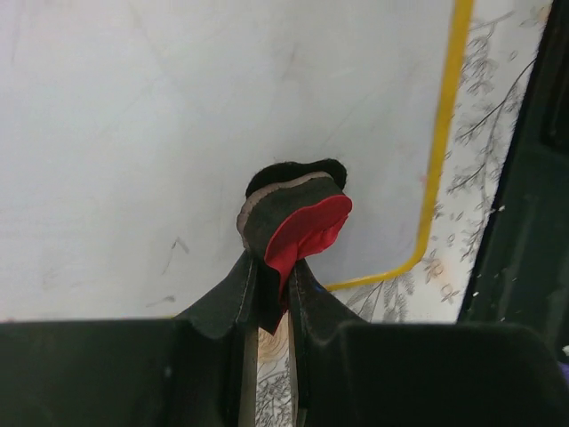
[request] What distance separates pixel (490, 86) from the camera? Answer in cm.
[reply] 21.5 cm
[request] Estimate depth: pixel (310, 143). Answer in cm.
[reply] 12.5 cm
[request] How far is pixel (424, 230) to pixel (490, 86)? Answer in cm.
[reply] 11.9 cm
[request] how much further back is pixel (28, 287) compared to pixel (439, 23)
Answer in cm.
[reply] 5.8 cm
[request] How far from the camera would you say pixel (25, 259) is? Answer in cm.
[reply] 14.8 cm
[request] Is pixel (424, 230) out past 10 cm from the camera? (Y/N)
[reply] Y
